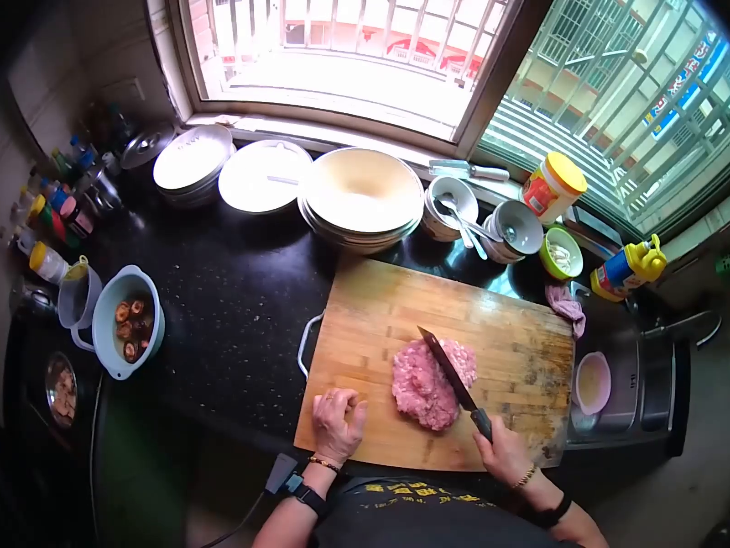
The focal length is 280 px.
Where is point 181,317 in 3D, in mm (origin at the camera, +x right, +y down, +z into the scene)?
(-361, 80, 457)

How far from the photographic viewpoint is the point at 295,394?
430 millimetres

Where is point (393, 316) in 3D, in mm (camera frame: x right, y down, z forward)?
(51, 75, 487)

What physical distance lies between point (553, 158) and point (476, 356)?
431mm

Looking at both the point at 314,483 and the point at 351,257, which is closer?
the point at 314,483

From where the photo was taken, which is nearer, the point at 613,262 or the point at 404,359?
the point at 404,359

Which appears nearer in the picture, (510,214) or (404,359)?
(404,359)

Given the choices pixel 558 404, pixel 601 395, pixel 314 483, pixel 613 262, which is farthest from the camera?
pixel 601 395

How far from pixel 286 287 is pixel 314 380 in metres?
0.18

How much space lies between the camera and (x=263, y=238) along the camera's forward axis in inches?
21.81

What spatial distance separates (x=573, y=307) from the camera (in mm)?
514

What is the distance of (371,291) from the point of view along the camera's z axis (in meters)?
0.50

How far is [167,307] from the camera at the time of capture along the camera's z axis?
1.517 feet

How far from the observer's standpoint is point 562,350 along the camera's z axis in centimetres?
47.7

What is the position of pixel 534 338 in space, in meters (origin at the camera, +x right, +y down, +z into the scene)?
(0.349, 0.130, 0.487)

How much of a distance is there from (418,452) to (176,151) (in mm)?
813

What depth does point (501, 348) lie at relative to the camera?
479 millimetres

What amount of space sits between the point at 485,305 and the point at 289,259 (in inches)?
15.48

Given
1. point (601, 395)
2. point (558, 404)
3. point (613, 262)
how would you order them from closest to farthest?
point (558, 404) < point (613, 262) < point (601, 395)

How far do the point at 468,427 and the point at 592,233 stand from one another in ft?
1.81

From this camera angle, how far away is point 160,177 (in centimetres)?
46.0

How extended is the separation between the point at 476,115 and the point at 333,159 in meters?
0.30

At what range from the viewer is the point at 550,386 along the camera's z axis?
0.44 meters
